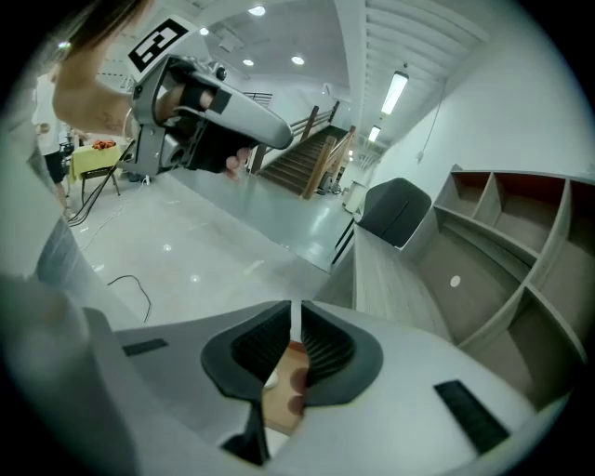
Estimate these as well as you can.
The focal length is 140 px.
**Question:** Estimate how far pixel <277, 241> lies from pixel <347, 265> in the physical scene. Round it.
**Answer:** 59 cm

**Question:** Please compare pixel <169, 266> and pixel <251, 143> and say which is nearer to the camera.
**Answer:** pixel <251, 143>

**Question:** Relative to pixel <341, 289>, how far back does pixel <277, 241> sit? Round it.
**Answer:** 25 cm

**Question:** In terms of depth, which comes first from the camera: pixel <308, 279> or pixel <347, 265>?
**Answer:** pixel <347, 265>

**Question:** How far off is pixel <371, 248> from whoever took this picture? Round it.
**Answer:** 59 cm

